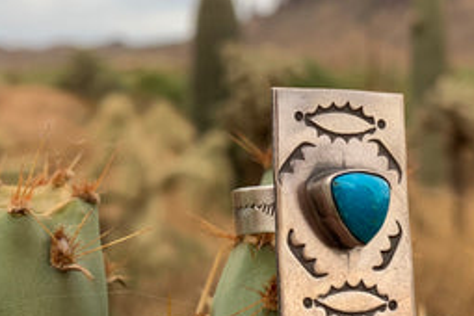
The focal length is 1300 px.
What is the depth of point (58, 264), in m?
0.22
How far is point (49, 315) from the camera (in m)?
0.22
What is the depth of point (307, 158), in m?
0.21
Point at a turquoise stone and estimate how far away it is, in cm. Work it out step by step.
Pixel: (361, 203)
Endpoints: (354, 173), (368, 240)
Apparent span = sqrt((368 - 354)^2 + (240 - 173)^2) = 68 px
Actual span ≈ 1.1 cm
Distance = focal length * actual span / apparent span = 1300 * 1.1 / 68 = 21.0 cm
